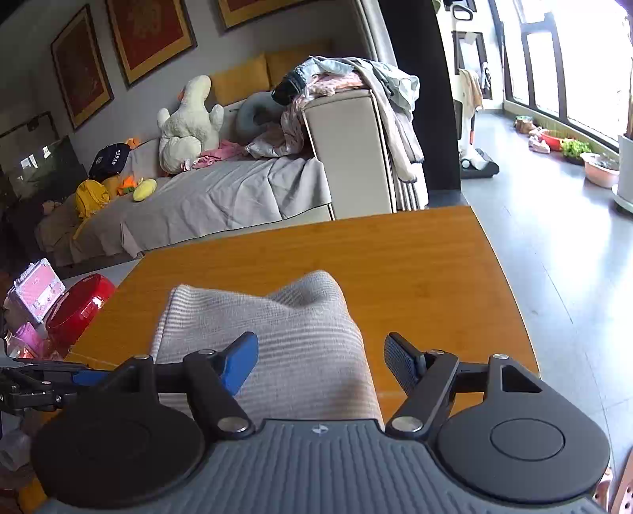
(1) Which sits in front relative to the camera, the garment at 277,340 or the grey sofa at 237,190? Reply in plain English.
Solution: Of the garment at 277,340 and the grey sofa at 237,190, the shallower in depth is the garment.
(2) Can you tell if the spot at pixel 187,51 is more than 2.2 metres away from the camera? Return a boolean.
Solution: false
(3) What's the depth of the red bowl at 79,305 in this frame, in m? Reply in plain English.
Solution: The estimated depth of the red bowl at 79,305 from the camera is 0.52 metres.
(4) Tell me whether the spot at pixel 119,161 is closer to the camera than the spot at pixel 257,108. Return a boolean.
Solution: false
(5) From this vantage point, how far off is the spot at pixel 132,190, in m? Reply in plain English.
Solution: The depth of the spot at pixel 132,190 is 1.65 metres.
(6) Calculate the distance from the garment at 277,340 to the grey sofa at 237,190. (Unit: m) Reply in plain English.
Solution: The distance from the garment at 277,340 to the grey sofa at 237,190 is 1.00 metres.
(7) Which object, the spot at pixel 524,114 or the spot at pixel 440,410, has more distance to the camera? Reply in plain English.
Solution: In terms of distance to the camera, between the spot at pixel 524,114 and the spot at pixel 440,410 the larger belongs to the spot at pixel 524,114.
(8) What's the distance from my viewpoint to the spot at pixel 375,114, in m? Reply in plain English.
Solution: Along the camera's viewing axis, the spot at pixel 375,114 is 0.83 metres out.
